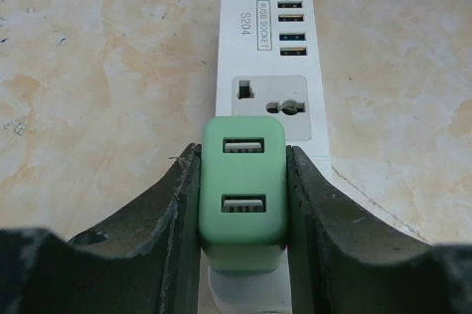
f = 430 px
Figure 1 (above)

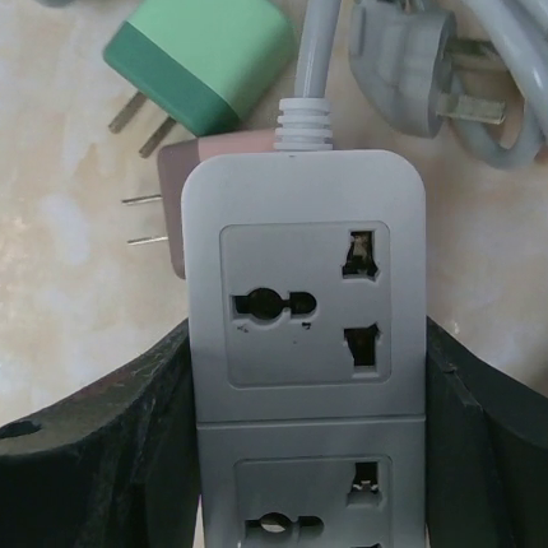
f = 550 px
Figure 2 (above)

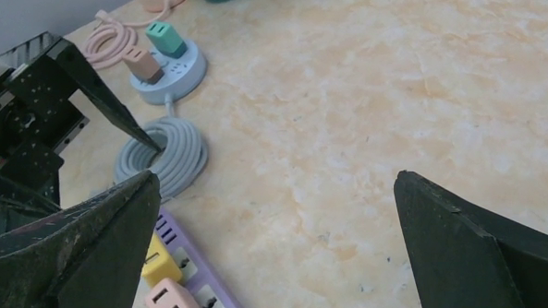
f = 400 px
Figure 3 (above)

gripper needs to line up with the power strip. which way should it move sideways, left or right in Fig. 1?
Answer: right
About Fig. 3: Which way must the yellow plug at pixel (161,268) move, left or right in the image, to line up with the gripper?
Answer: right
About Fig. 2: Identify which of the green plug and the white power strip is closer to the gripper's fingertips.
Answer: white power strip
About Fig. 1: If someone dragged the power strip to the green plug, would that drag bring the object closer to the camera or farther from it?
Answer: closer
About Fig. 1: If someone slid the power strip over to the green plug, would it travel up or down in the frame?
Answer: down
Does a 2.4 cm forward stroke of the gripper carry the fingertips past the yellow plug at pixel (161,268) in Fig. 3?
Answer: no
